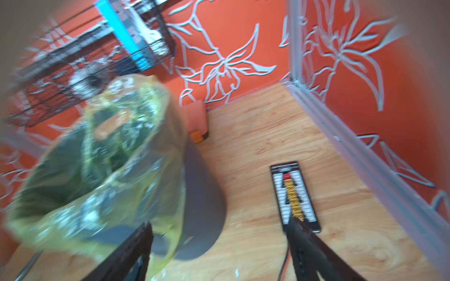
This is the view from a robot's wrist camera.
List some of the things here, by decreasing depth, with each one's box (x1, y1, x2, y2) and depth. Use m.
black wire basket: [7, 0, 176, 127], 0.546 m
black white rectangular device: [270, 162, 321, 233], 0.330 m
gray trash bin: [87, 140, 226, 260], 0.305 m
yellow plastic bag: [7, 74, 187, 279], 0.147 m

